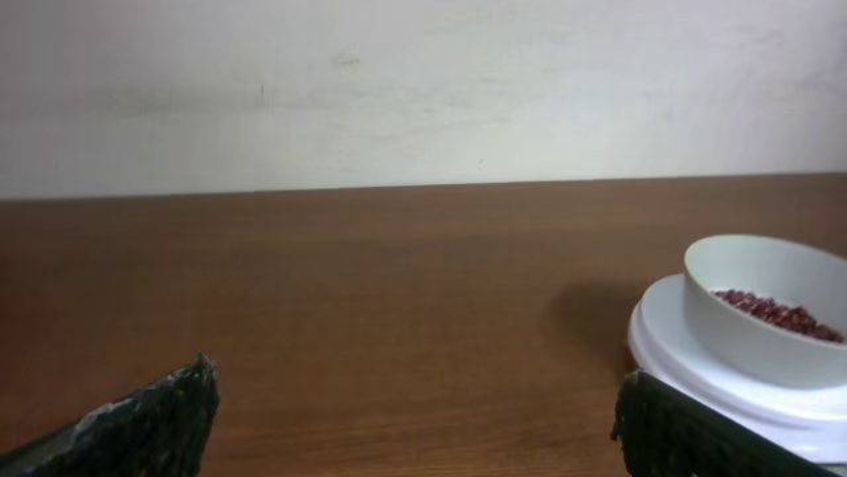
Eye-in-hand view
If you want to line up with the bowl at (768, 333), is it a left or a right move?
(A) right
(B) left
(A) right

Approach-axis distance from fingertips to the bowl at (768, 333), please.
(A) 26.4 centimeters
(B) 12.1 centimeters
(B) 12.1 centimeters

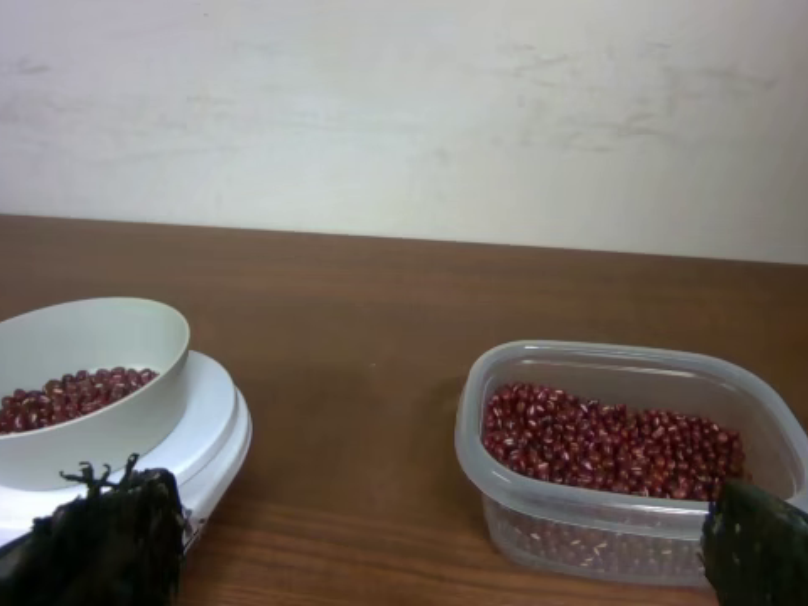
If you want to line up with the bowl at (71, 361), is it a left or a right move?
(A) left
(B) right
(A) left

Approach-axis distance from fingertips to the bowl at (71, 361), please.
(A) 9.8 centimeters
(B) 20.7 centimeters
(B) 20.7 centimeters

